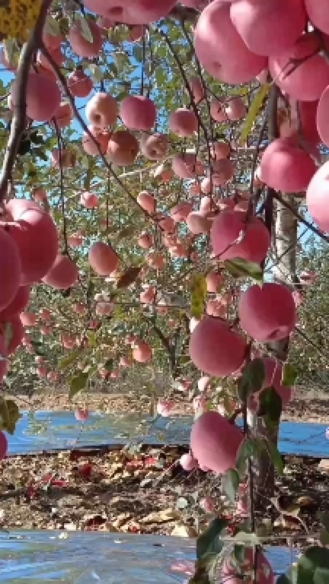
How far is the yellow leaf located at (x=254, y=111) from where the picture was taken, in metres? -> 1.166 m
Can u tell how long the ripe red apple located at (x=32, y=238) is
Use metres. -> 0.085 m
Give me the range from the camera to the ripe red apple located at (x=32, y=238). Use metres. -> 1.017 m
